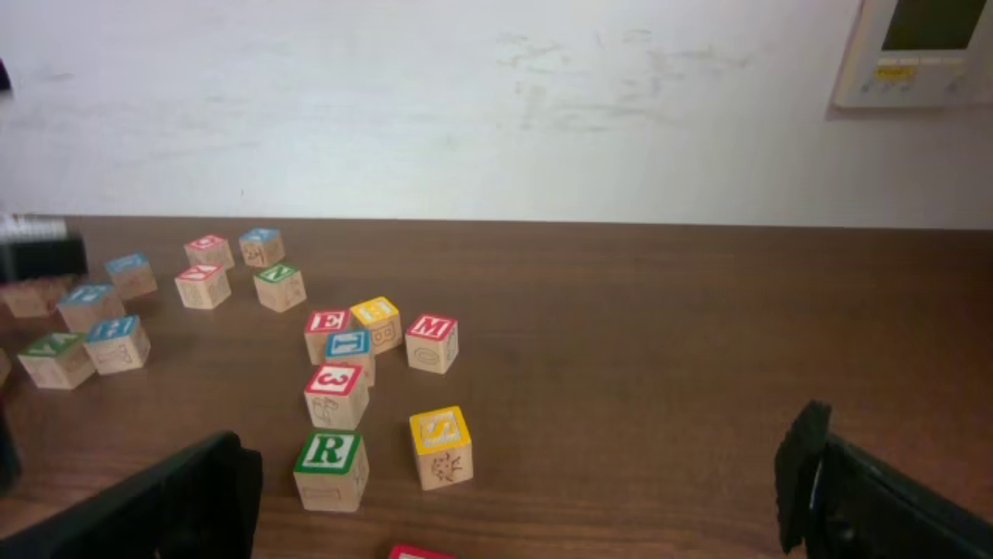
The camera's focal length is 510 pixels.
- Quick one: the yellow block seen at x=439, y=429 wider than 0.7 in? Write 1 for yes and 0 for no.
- 1
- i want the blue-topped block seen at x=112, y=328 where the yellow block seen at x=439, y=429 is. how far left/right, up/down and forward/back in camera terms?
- 10.2 in to the right / 1.9 in down / 3.6 in back
